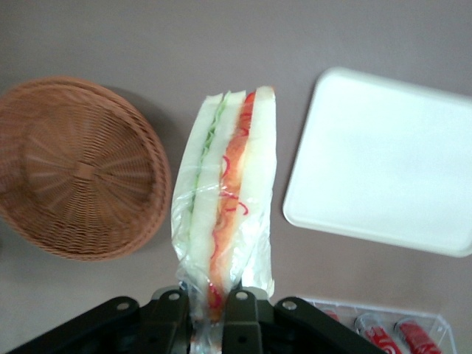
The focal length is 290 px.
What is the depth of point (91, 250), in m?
0.488
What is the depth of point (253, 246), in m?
0.134
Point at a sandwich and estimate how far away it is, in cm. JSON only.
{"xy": [227, 193], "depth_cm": 14.1}
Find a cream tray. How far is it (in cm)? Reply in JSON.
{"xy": [387, 158], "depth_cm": 48.6}
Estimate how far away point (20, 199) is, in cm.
47.5
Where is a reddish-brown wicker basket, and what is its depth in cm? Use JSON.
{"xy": [77, 168], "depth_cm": 47.4}
